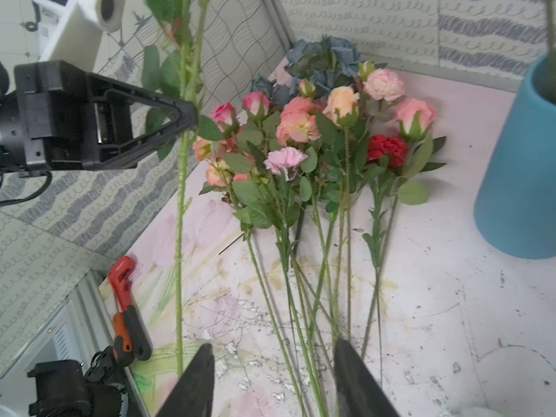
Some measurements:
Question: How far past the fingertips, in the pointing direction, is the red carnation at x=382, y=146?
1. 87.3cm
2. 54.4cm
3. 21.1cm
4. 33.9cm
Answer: 4

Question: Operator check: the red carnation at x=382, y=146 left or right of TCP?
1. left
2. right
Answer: 2

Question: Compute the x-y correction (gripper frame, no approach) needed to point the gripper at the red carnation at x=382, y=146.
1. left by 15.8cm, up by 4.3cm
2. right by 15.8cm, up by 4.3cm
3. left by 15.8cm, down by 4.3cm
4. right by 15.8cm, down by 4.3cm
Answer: 4

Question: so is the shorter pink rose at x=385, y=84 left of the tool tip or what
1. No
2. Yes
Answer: 1

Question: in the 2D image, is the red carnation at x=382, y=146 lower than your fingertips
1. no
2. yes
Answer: 1

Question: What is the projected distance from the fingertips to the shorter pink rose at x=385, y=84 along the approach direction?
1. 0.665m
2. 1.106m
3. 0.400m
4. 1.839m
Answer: 3

